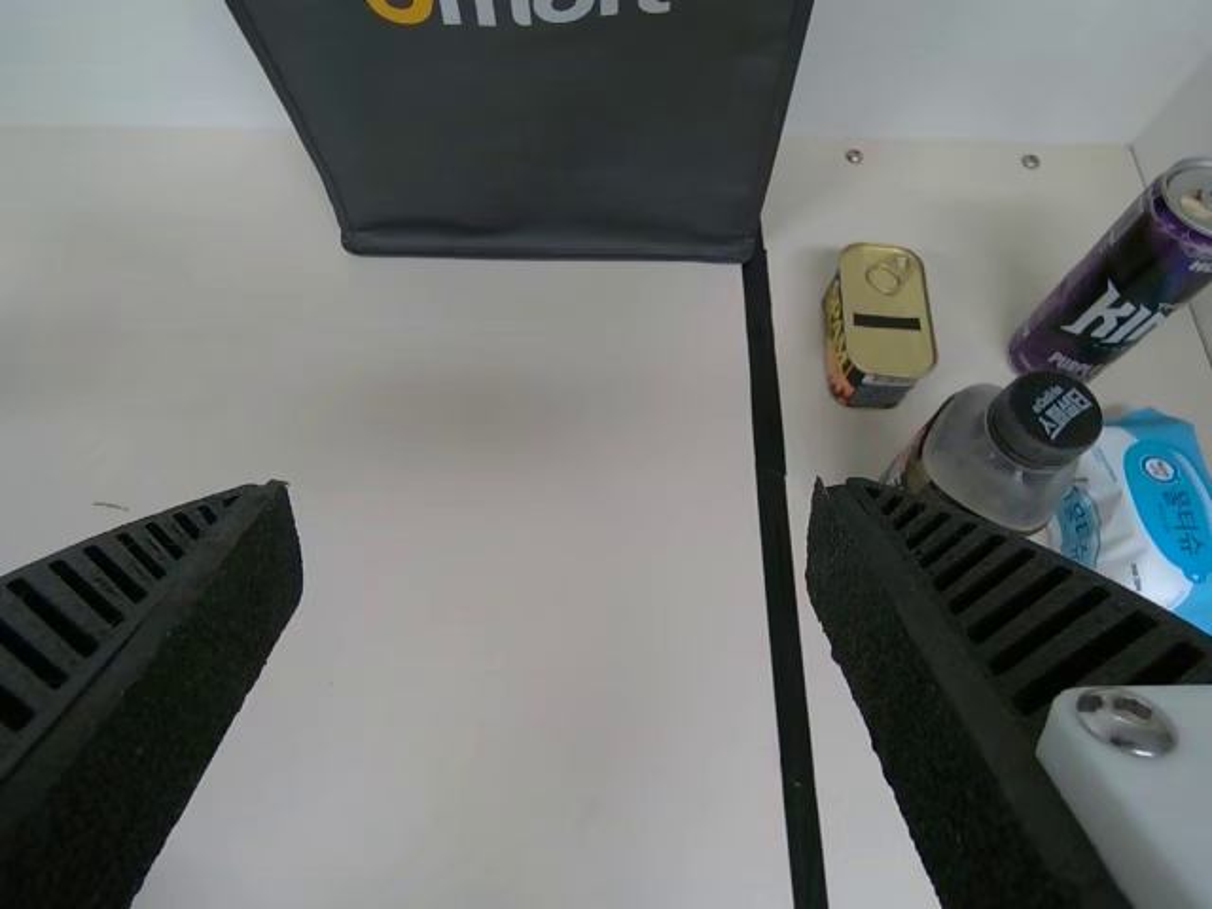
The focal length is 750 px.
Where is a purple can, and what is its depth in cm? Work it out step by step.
Pixel: (1118, 285)
Endpoints: (1093, 246), (1168, 316)
Size in pixels = √((1168 - 1093)² + (316 - 246)²) = 103 px
Real size ≈ 5.6 cm
Distance = focal length × real size / size in pixels = 750 × 5.6 / 103 = 40.8 cm
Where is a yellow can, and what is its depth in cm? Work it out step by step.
Pixel: (883, 313)
Endpoints: (880, 243), (880, 408)
Size in pixels = 408 - 243 = 165 px
Real size ≈ 11.2 cm
Distance = focal length × real size / size in pixels = 750 × 11.2 / 165 = 50.9 cm
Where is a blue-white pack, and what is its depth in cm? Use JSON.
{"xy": [1152, 516], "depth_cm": 41.3}
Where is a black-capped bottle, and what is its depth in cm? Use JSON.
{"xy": [1004, 457], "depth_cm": 31.8}
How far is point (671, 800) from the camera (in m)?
0.396
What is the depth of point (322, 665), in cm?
42.2
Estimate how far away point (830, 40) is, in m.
0.525
